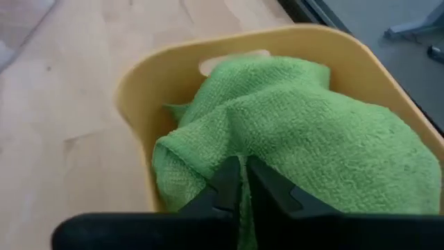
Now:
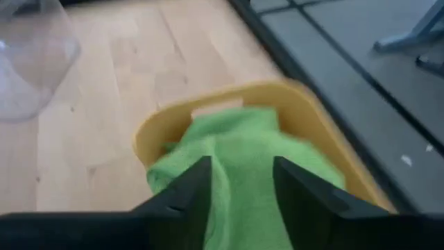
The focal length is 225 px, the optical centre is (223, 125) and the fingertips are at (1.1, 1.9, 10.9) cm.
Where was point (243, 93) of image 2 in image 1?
[273, 40]
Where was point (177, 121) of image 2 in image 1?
[182, 75]
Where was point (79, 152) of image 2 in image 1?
[54, 121]
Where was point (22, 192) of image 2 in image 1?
out of view
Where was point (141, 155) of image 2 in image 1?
[128, 114]
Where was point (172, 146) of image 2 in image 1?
[180, 108]
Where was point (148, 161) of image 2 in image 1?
[139, 124]
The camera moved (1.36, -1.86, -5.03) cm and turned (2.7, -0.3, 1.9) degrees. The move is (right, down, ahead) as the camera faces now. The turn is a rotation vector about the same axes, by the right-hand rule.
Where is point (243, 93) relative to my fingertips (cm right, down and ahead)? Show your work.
Match in image 1: (273, 40)
Lens distortion: small
Corrected for the turn = (273, 40) rotated by (-2.7, 0.3, -1.9) degrees = (271, 50)
Shift in y = 50 - 93 = -43 px
Pixels from centre = 50 - 125 = -75 px
Depth = (focal length * move down - pixels from centre * move ahead) / shift = (225 * (-1.86) - (-75) * (-5.03)) / (-43) = (-418.5 - 377.25) / (-43) = -795.75 / (-43) = 18.5 cm
Right of the camera = (x - centre x) * depth / focal length = (243 - 223) * 18.5 / 225 = 1.6 cm
Down from the camera = (y - centre y) * depth / focal length = (93 - 125) * 18.5 / 225 = -2.6 cm
Offset = (right, down, depth) - fingertips = (1.6, -2.6, 18.5) - (1.1, 1.9, 10.9) = (0.5, -4.5, 7.6) cm
Would closing now pinch that exact spot? no
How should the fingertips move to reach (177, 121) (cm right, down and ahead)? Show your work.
Match in image 1: (182, 75)
Lens distortion: small
Corrected for the turn = (182, 75) rotated by (-2.7, 0.3, -1.9) degrees = (182, 87)
Shift in y = 87 - 121 = -34 px
Pixels from centre = 87 - 125 = -38 px
Depth = (focal length * move down - pixels from centre * move ahead) / shift = (225 * (-1.86) - (-38) * (-5.03)) / (-34) = (-418.5 - 191.14) / (-34) = -609.64 / (-34) = 17.9 cm
Right of the camera = (x - centre x) * depth / focal length = (177 - 223) * 17.9 / 225 = -3.7 cm
Down from the camera = (y - centre y) * depth / focal length = (121 - 125) * 17.9 / 225 = -0.3 cm
Offset = (right, down, depth) - fingertips = (-3.7, -0.3, 17.9) - (1.1, 1.9, 10.9) = (-4.8, -2.2, 7.0) cm
Would closing now pinch that exact spot? no
